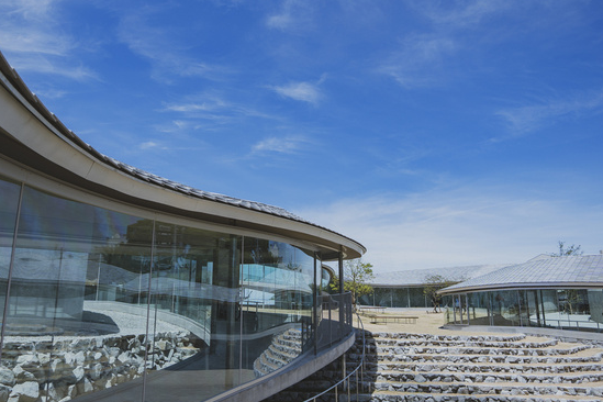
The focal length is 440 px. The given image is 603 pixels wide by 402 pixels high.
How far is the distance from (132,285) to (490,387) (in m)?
15.5

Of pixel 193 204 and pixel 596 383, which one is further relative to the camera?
pixel 596 383

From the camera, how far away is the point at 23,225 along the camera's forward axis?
3.48 meters

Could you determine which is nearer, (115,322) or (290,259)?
(115,322)

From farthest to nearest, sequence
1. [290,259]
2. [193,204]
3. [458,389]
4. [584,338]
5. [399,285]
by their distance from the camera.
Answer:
[399,285]
[584,338]
[458,389]
[290,259]
[193,204]

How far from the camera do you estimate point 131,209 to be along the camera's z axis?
5.46 metres

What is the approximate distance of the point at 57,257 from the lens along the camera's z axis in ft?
12.7

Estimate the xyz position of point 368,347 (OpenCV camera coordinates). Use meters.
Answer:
(2.77, 6.34, 19.16)

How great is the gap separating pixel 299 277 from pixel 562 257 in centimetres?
2486

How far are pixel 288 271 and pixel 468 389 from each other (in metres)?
10.3

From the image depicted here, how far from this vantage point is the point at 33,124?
3044mm

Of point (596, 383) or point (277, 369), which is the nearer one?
point (277, 369)

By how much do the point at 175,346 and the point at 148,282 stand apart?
1164mm

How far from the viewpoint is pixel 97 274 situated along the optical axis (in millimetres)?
4454

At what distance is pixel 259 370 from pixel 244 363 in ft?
2.33

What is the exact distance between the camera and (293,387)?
53.2 feet

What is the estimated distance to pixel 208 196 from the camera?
6.53 m

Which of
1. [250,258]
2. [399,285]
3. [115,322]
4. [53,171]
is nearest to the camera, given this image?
[53,171]

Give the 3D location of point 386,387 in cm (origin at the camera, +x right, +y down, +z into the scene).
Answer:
(299, 683, 1630)

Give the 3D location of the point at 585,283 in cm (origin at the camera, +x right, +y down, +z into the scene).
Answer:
(1359, 410, 2316)

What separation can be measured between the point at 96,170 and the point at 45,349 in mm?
1748

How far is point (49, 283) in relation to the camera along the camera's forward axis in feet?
12.3

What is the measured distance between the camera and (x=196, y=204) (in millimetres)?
6233
